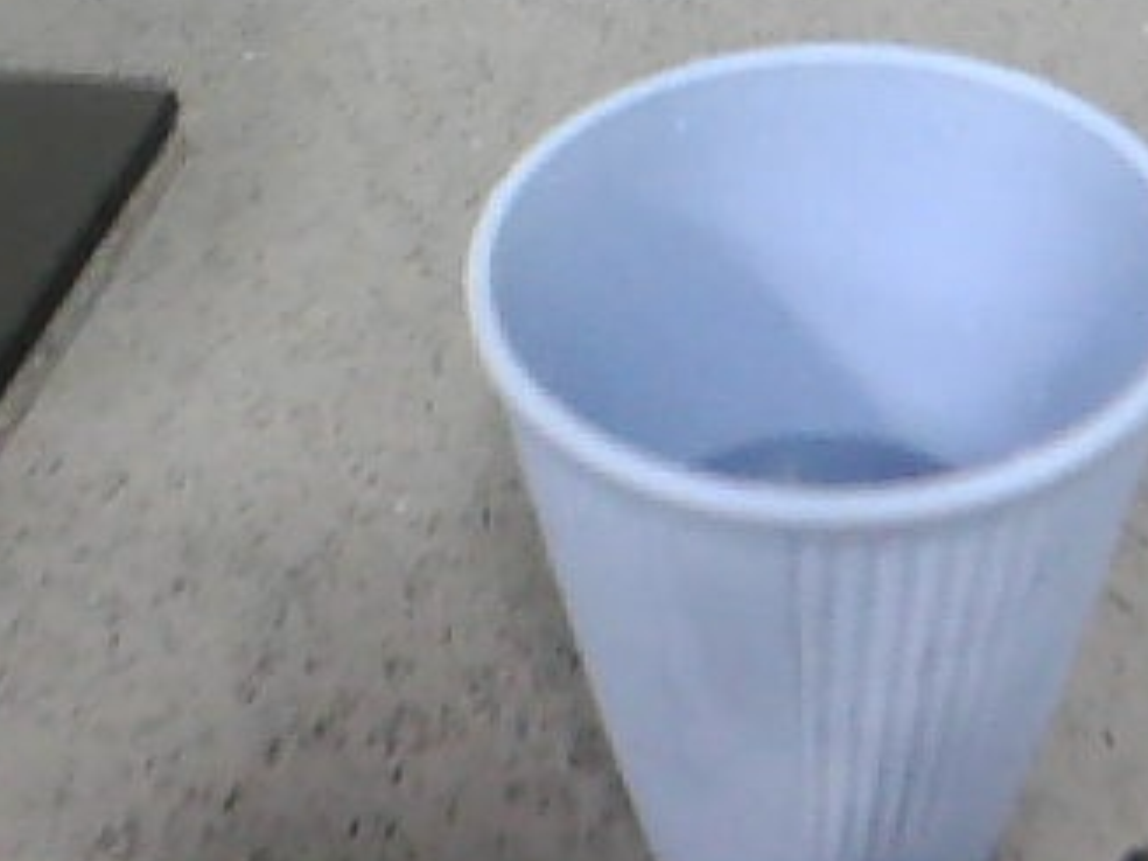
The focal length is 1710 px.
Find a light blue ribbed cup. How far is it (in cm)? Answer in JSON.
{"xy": [845, 498], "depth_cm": 16.7}
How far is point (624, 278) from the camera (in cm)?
22.6
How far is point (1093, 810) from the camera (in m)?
0.27
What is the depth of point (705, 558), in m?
0.18
